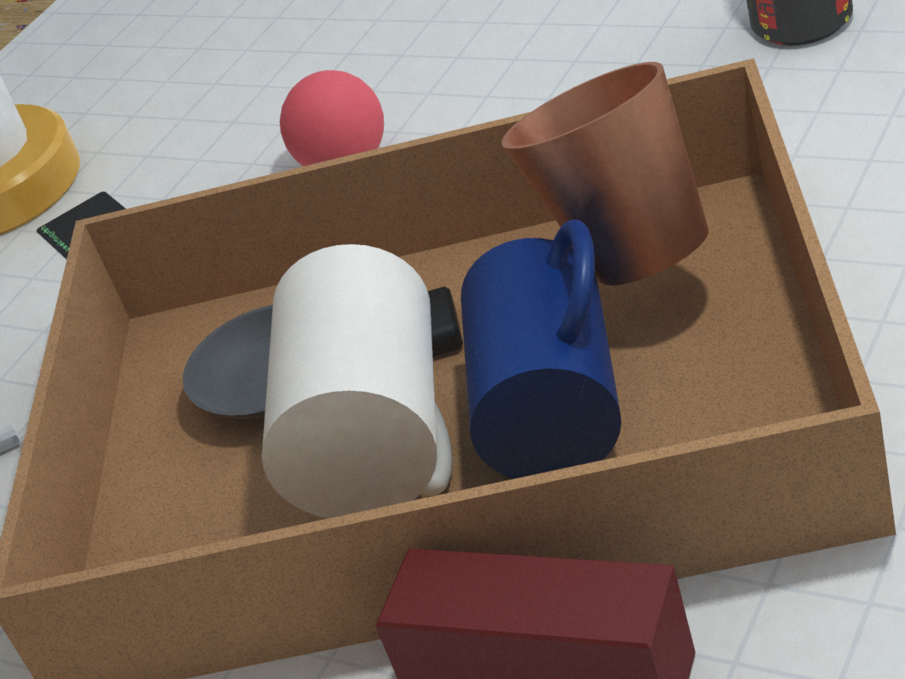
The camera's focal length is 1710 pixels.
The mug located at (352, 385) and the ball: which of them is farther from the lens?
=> The ball is the farther one.
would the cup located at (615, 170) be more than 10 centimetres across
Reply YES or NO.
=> NO.
